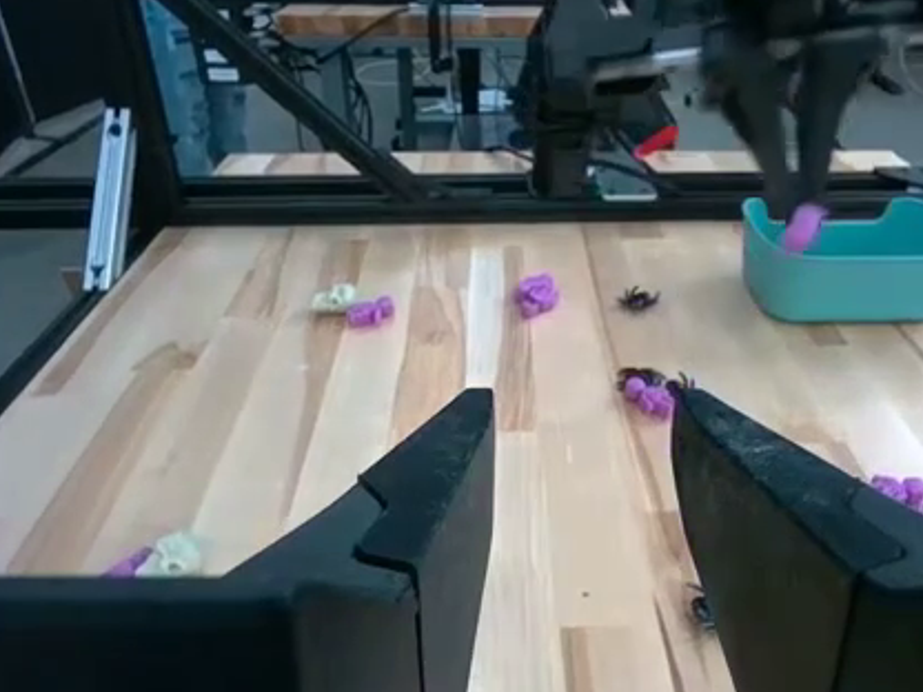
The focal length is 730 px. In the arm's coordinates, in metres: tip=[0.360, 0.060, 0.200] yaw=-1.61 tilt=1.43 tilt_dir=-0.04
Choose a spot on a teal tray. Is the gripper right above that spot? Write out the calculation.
Teal tray: at (864, 260)
Spot straight below the gripper: below the picture
Gap right in the picture ≈ 0.211 m
Gap up in the picture ≈ 0.354 m
Picture right, in the arm's axes = (cos(yaw), sin(yaw)) = (cos(-1.61), sin(-1.61)) = (-0.039, -0.999)
Picture up, in the arm's axes = (-sin(yaw), cos(yaw)) = (0.999, -0.039)
Move = gap right × picture right + gap up × picture up = 0.211 × (-0.039, -0.999) + 0.354 × (0.999, -0.039) = (0.345, -0.225) m
Target = tip + move = (0.360, 0.060) + (0.345, -0.225) = (0.705, -0.165) m
Length of the move = √(0.345² + (-0.225)²) = 0.412 m
Lined up (within 0.02 m)? 0.412 ≥ 0.02, so no
